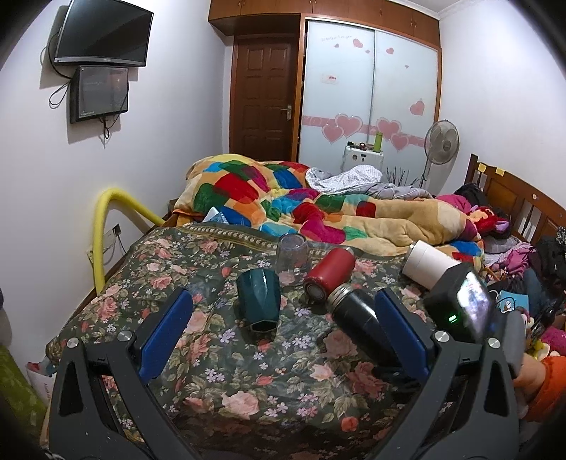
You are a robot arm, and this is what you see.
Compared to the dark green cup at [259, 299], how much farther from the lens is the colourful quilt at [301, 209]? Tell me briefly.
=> About 53.4 cm.
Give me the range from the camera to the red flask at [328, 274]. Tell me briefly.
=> Around 36.3 cm.
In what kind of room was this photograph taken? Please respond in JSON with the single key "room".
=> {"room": "bedroom"}
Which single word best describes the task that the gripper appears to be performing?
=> Grasping
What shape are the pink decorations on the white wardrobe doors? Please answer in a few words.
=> They are heart-shaped.
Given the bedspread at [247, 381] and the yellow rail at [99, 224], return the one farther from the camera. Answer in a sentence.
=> The farther one is the yellow rail.
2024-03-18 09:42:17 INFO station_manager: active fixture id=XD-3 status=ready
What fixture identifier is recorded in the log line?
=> The recorded fixture identifier is XD-3.
